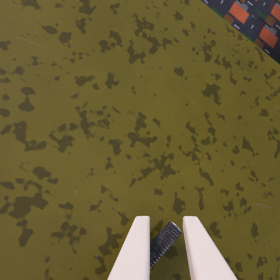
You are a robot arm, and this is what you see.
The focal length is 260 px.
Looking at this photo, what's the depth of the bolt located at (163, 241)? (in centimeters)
13.8
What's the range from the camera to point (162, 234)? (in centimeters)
14.0
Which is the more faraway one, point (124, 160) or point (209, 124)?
point (209, 124)
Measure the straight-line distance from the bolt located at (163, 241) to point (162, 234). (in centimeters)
0.4
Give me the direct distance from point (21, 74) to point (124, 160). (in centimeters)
7.5
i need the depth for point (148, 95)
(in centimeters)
17.1
